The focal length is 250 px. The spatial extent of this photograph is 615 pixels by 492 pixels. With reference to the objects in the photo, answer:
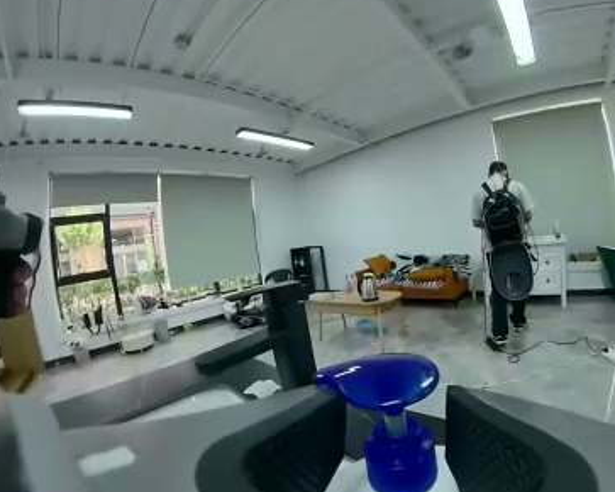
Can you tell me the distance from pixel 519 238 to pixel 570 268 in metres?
1.661

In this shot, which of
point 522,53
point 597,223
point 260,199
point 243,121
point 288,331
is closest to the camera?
point 288,331

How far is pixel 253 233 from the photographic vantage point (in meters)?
5.412

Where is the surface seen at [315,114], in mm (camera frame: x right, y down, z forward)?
(40, -1924, 3679)

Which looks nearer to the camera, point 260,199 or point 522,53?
point 522,53

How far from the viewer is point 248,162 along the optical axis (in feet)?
17.324

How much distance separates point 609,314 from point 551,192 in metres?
1.810

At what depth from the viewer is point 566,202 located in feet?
7.097

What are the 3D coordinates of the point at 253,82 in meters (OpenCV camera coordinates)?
(-0.707, -1.829, 2.810)

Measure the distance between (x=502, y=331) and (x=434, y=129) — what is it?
3223mm

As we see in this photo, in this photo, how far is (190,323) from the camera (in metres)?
4.356

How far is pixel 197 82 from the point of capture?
103.77 inches

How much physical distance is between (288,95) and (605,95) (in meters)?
4.099

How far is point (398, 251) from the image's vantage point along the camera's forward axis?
13.530 ft

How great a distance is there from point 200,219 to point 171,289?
1.295 m

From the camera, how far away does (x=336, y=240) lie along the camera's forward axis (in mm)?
5241

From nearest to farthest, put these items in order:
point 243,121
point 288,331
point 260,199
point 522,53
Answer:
point 288,331, point 522,53, point 243,121, point 260,199

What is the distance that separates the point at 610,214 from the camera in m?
1.695

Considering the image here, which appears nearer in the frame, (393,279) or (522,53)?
(522,53)

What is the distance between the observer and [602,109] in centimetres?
163.4

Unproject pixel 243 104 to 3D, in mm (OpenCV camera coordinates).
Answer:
(-829, -1642, 2988)

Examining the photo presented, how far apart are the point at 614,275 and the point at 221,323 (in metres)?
5.538

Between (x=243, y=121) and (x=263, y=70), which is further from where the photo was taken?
(x=243, y=121)
